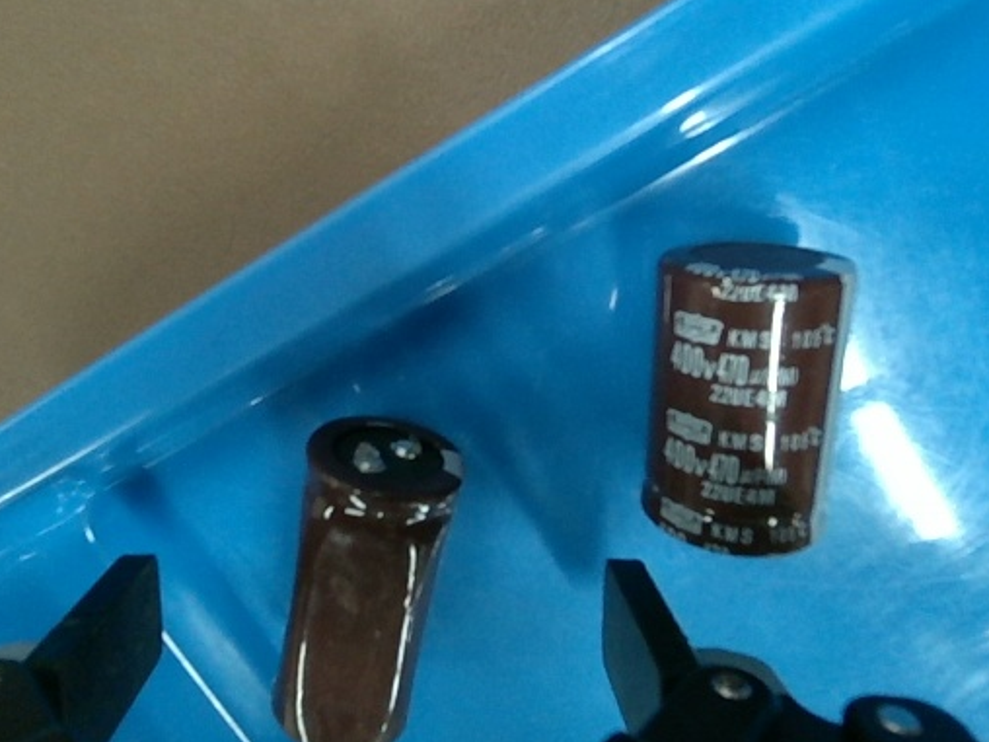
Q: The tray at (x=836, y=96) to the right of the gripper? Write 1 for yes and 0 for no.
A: 1
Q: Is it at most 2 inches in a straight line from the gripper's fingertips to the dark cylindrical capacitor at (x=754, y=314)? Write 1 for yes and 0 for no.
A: 0
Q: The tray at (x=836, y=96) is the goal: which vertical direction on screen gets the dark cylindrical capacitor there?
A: up
